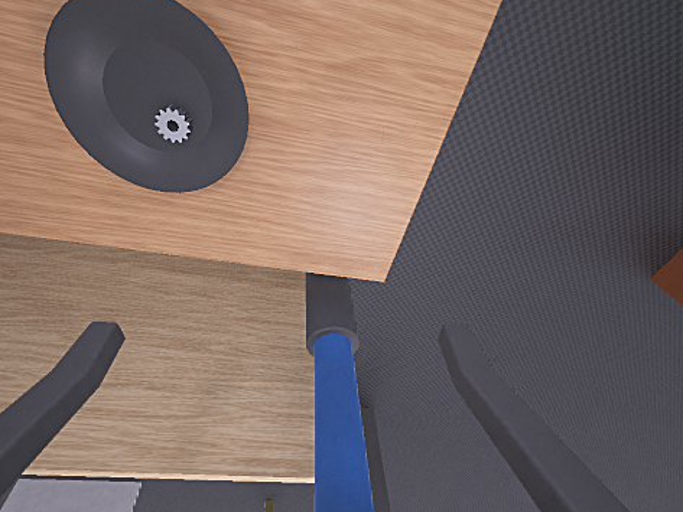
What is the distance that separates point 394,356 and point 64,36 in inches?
66.18

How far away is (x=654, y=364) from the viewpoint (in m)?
1.956

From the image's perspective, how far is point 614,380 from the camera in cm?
202.7

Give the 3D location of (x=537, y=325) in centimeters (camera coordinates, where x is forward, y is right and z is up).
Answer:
(166.7, 92.1, -33.1)

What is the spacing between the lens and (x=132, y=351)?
0.656 metres

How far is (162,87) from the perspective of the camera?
33.1cm

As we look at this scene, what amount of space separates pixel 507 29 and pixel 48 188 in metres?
1.062

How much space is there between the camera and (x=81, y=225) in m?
0.415

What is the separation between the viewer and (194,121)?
1.157ft

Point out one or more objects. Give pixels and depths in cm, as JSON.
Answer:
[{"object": "plate", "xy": [140, 74], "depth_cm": 32.2}, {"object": "gear", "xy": [176, 117], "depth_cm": 33.6}]

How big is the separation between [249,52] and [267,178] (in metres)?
0.127

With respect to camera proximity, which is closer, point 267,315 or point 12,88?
point 12,88

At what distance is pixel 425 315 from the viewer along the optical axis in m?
1.558

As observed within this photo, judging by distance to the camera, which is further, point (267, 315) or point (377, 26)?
point (267, 315)

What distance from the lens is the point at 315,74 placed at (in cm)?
34.2

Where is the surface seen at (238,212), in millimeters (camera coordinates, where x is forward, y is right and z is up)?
(425, -131, 54)

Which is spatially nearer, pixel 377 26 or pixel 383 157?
pixel 377 26

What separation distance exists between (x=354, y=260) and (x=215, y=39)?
0.989ft
